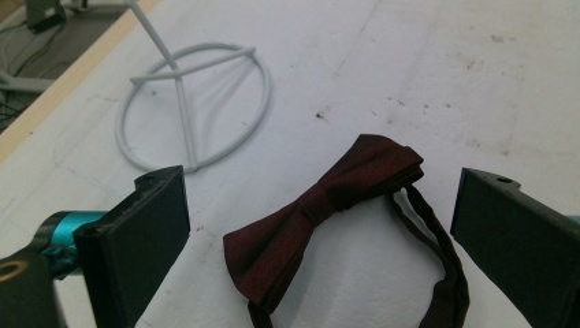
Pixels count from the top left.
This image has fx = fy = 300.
**please estimate depth for pixel <539, 293>
Options: 31.4 cm | 67.9 cm | 14.5 cm | 6.7 cm**
6.7 cm

**At what distance from the camera does pixel <486, 283> appear?
Options: 3.7 cm | 30.0 cm | 7.5 cm | 15.0 cm**
15.0 cm

**Report the depth value at pixel <494, 85>.
Options: 20.3 cm | 9.5 cm**
20.3 cm

**How far does pixel <32, 90> sit from pixel <486, 283>?
Options: 604.1 cm | 93.6 cm | 174.2 cm | 324.4 cm**
174.2 cm

